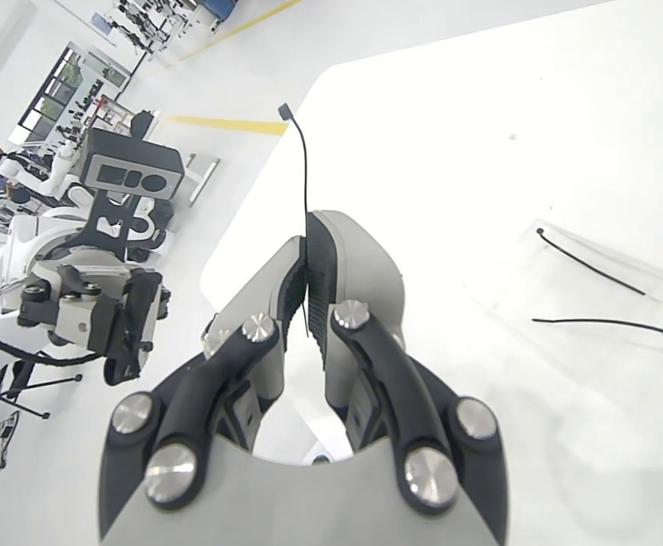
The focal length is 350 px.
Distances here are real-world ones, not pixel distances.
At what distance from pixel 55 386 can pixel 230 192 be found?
254.1cm

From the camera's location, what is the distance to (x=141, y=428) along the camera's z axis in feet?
0.226

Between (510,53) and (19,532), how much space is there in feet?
12.216

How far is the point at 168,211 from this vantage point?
280.6cm

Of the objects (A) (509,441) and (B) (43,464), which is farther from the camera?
(B) (43,464)

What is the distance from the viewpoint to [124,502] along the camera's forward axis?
61 millimetres

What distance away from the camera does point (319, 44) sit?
2308 millimetres

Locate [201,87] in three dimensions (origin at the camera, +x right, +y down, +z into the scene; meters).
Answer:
(-1.626, -2.323, 3.845)

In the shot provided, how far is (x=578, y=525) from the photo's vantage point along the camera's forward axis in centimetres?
27.0

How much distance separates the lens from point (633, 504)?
257 mm

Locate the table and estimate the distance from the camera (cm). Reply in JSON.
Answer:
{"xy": [550, 123], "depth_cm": 37.2}

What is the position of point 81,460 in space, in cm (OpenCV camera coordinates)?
(-163.0, 119.7, 223.6)

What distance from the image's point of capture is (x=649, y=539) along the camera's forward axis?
0.248 metres

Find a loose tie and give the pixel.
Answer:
(588, 268)

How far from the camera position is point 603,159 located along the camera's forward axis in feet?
1.083

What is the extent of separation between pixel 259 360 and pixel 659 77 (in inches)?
17.67

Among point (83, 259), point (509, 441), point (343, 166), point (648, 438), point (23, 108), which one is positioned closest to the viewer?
point (83, 259)

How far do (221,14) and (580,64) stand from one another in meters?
5.285

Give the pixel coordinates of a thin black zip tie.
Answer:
[305, 162]

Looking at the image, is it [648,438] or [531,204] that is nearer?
[648,438]
